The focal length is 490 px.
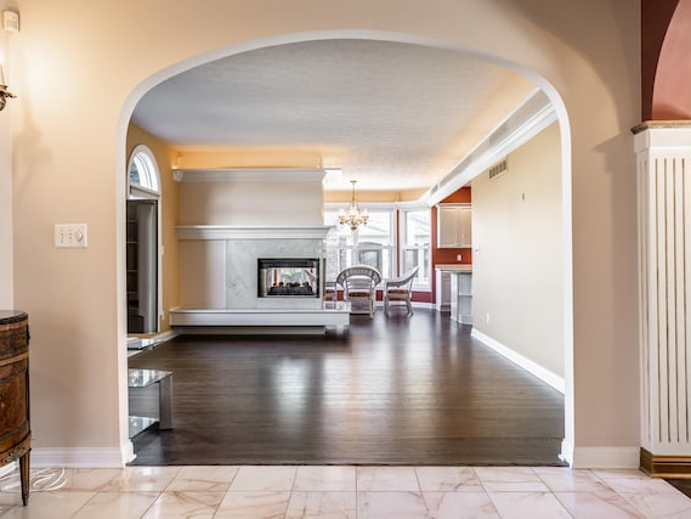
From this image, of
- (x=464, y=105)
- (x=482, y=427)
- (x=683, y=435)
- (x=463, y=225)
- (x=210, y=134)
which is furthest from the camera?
(x=463, y=225)

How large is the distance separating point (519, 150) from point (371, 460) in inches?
146

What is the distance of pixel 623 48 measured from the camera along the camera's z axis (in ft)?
8.51

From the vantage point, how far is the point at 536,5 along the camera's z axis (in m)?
2.59

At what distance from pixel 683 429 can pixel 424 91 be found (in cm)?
336

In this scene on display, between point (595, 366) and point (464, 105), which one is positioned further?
point (464, 105)

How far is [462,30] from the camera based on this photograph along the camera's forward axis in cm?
258

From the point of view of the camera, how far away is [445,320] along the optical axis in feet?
29.6

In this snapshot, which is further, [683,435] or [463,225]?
[463,225]

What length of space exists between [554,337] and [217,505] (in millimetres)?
3161

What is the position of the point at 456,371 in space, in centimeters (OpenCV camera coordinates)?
(110, 111, 489)

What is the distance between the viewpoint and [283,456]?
2783 millimetres

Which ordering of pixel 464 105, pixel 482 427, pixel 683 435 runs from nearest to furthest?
pixel 683 435 < pixel 482 427 < pixel 464 105

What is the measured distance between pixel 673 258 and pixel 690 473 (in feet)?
3.57

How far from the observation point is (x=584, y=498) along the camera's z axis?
7.45 ft

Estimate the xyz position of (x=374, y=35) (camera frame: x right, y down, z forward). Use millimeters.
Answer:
(157, -1195, 2627)

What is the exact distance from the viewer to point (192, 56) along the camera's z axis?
262 centimetres

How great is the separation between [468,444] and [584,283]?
1168mm

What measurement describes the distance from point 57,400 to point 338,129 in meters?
4.24

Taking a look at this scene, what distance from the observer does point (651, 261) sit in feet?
8.23

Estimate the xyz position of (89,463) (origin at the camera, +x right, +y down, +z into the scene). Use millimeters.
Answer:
(-1363, 1086, 2636)

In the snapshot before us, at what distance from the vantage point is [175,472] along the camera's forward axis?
2.59 m
